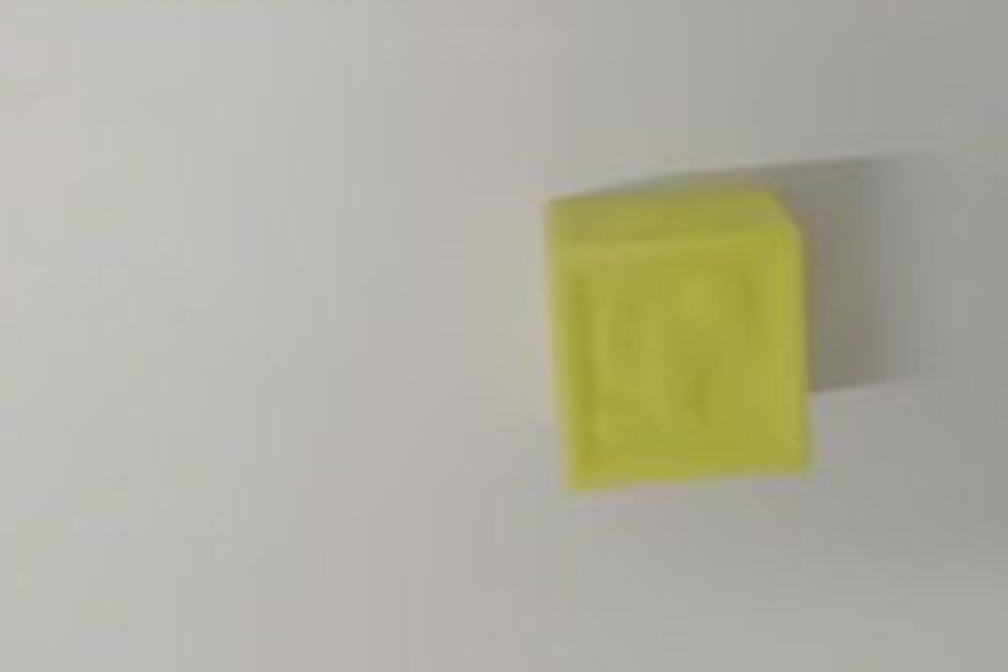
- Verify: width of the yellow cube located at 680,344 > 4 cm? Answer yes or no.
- Yes.
